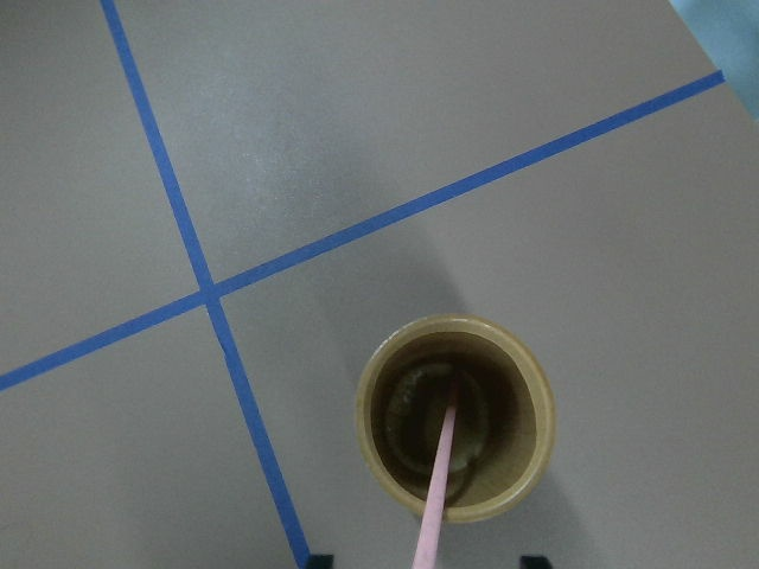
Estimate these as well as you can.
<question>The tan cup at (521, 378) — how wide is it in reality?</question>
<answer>About 8 cm.</answer>
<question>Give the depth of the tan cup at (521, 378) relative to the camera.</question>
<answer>Roughly 24 cm.</answer>
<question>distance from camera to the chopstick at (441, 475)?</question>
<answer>Around 23 cm.</answer>
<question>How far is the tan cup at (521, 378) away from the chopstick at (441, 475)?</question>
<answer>Around 5 cm.</answer>
